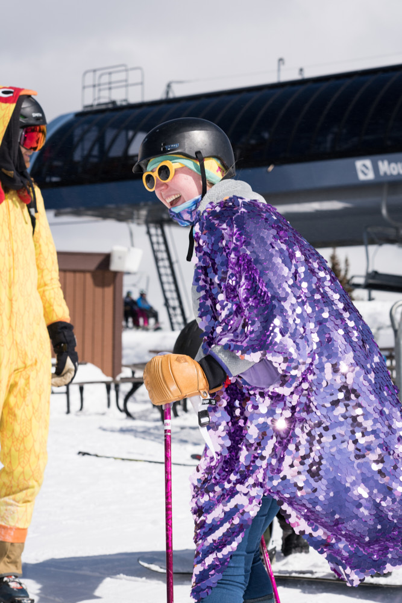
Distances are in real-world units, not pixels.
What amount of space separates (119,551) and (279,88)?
52.6 feet

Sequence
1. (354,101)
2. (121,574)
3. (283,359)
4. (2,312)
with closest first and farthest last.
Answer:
1. (283,359)
2. (2,312)
3. (121,574)
4. (354,101)

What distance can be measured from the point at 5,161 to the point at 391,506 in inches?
68.4

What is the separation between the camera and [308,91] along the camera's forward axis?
56.1ft

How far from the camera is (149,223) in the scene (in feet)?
63.8

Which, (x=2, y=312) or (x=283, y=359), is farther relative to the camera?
(x=2, y=312)

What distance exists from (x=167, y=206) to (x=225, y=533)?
783 millimetres

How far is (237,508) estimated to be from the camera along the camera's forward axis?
1572 millimetres

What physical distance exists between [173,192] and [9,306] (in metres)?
0.96

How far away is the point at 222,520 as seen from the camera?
158 cm

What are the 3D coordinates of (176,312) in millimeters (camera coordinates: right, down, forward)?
(-664, 291, 21016)

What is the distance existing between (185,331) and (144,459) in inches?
135

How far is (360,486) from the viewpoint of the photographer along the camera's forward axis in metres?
1.50

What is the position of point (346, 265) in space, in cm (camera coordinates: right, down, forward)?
(887, -222, 4641)

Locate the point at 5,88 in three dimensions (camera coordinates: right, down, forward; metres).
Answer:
(-0.69, -0.75, 2.70)

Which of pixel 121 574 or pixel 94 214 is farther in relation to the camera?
pixel 94 214

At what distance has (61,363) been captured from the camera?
9.29 ft

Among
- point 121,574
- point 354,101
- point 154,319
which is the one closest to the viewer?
point 121,574

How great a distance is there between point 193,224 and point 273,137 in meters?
14.7

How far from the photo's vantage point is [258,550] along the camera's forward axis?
1.81 m

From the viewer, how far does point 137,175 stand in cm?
1683

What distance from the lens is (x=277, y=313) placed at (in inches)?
57.9
